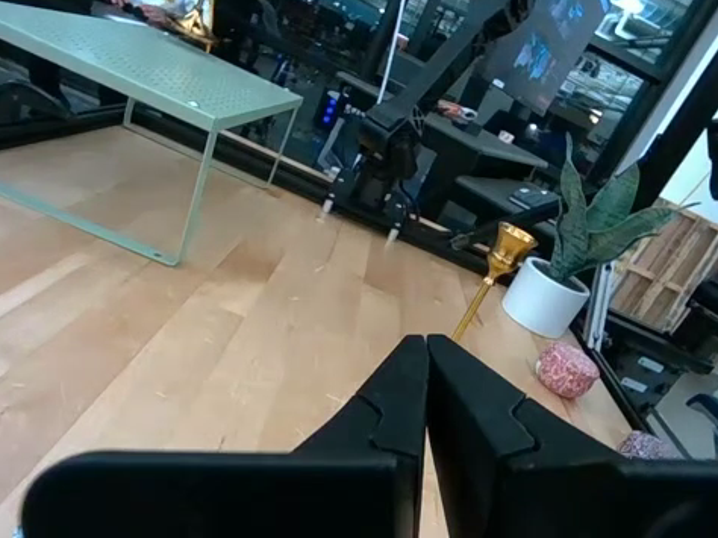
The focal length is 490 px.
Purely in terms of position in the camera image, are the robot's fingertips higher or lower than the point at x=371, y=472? Higher.
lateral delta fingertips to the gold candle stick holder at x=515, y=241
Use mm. 114 mm right.
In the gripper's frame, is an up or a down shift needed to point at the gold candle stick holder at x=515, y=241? Down.
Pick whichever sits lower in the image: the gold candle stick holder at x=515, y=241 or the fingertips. The fingertips.
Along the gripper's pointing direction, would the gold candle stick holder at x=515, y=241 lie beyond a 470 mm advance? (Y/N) N.
